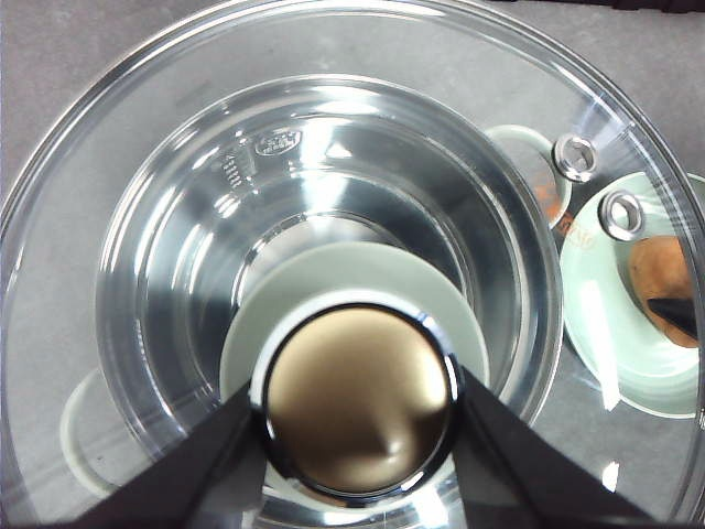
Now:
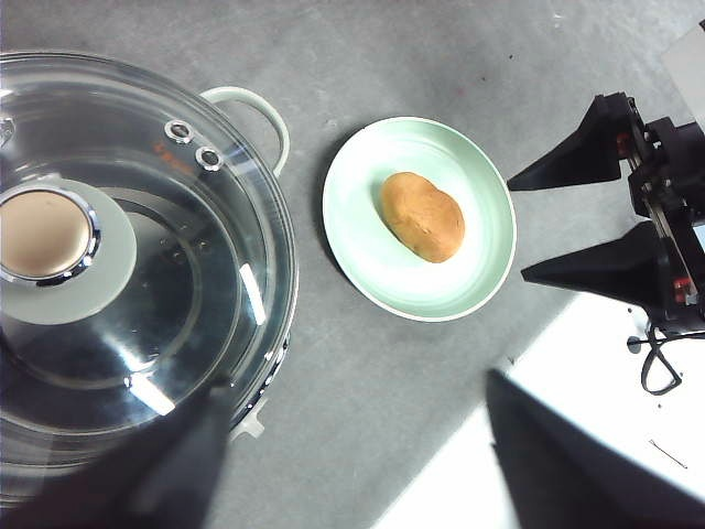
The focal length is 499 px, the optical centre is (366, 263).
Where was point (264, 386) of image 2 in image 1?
hidden
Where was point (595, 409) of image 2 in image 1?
out of view
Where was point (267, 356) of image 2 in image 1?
hidden
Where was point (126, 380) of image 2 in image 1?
hidden
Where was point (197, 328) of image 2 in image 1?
hidden
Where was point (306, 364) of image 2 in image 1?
hidden
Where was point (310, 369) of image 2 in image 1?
hidden
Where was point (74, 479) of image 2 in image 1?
on the gripper
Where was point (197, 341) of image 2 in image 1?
hidden
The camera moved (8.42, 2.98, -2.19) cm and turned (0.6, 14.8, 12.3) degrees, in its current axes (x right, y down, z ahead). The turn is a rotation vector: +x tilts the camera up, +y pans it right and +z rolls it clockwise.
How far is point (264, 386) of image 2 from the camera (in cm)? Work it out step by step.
In image 1: hidden, so can't triangulate
Depth ≈ 29.6 cm
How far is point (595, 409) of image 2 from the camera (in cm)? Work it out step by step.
In image 1: out of view, so can't triangulate
Depth ≈ 52.0 cm
